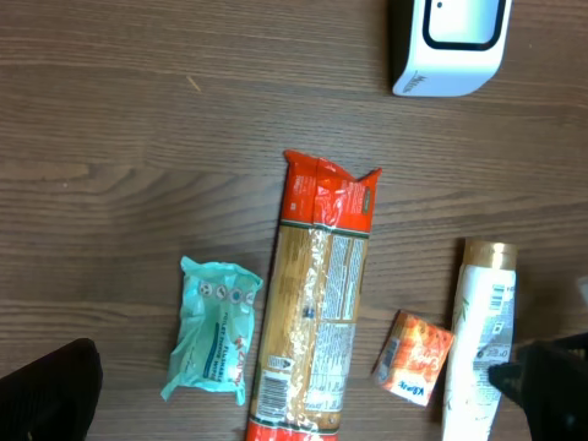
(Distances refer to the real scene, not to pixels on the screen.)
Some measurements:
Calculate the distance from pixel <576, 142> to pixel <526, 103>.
~74 millimeters
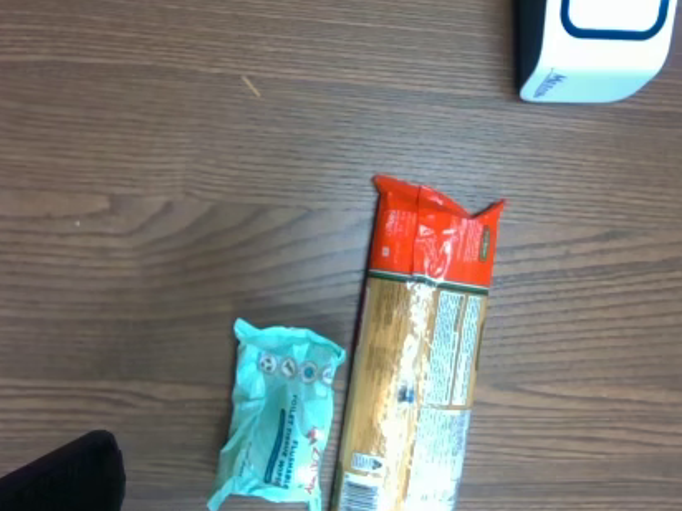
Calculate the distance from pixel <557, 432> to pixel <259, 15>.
~371 millimeters
